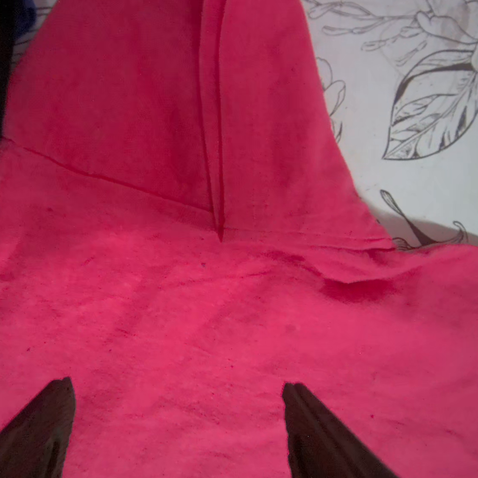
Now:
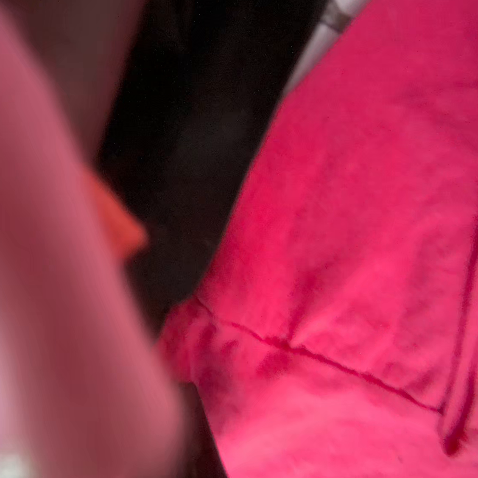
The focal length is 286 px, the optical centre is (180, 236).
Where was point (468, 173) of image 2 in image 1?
[183, 36]
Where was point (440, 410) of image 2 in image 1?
[211, 210]
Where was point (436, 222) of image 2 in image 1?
[172, 73]
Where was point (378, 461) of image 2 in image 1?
[186, 267]
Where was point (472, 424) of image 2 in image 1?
[227, 211]
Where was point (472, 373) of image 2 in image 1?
[221, 175]
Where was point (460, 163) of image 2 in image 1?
[176, 30]
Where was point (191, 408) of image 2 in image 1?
moved
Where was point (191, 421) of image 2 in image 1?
moved
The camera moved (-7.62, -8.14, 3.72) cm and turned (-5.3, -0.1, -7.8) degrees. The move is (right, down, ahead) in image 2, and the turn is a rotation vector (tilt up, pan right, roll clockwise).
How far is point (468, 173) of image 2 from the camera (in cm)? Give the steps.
Same point in image 1: (183, 36)
Lens distortion: small, but non-square pixels can throw off triangulation
Estimated depth: about 8.9 cm
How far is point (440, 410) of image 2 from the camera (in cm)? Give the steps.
Same point in image 1: (211, 210)
Lens distortion: small, but non-square pixels can throw off triangulation
Estimated depth: about 10.3 cm
